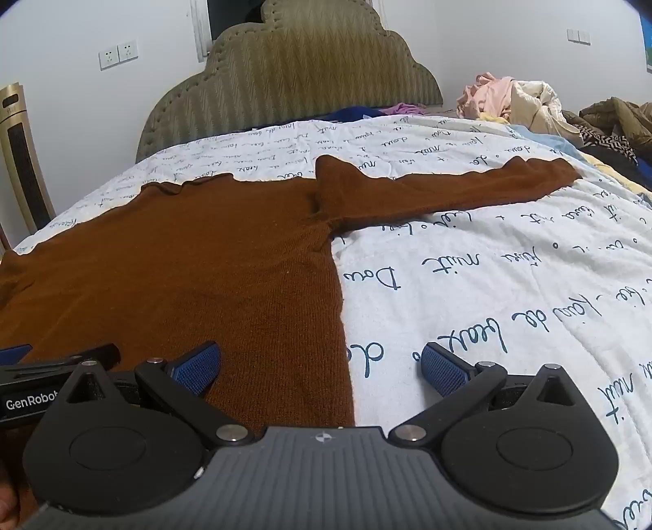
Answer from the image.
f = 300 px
From the viewpoint of this photo, pixel (x=284, y=375) is 12.7 centimetres away.
From the lens, pixel (x=264, y=92) is about 124.3 centimetres away.
A straight line from pixel (x=120, y=87) to pixel (x=298, y=299) would be 134.1 centimetres long.
In this image, the depth of pixel (x=476, y=231) is roughly 21.6 centimetres.
The photo places pixel (x=120, y=87) at a depth of 86.5 centimetres.
The z-distance from the camera to pixel (x=298, y=299) is 16.9 centimetres.
